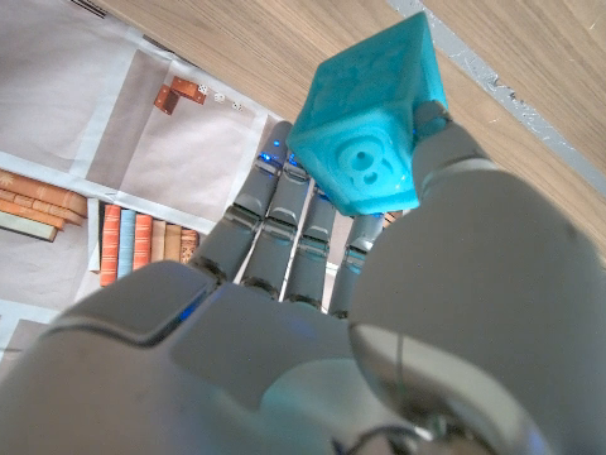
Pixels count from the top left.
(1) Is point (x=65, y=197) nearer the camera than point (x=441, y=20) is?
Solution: Nope
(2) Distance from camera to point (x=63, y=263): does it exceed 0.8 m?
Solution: Nope
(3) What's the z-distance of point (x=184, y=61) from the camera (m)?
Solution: Approx. 0.428 m
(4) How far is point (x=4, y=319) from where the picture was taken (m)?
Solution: Approx. 0.347 m
